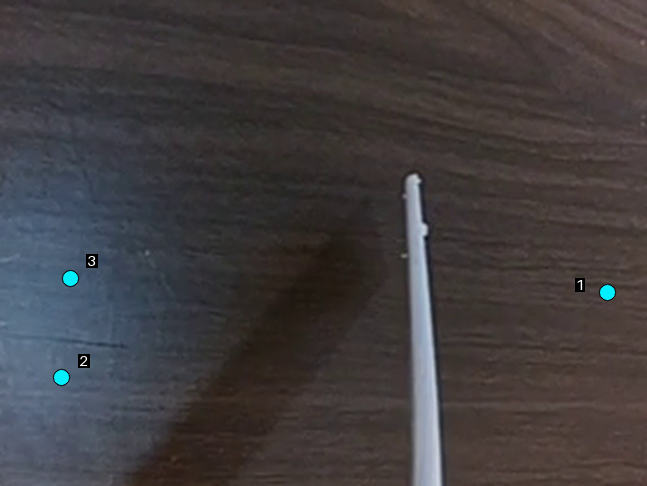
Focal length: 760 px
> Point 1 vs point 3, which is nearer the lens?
point 3
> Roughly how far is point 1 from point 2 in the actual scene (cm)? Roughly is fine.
21 cm
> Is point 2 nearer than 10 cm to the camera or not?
no
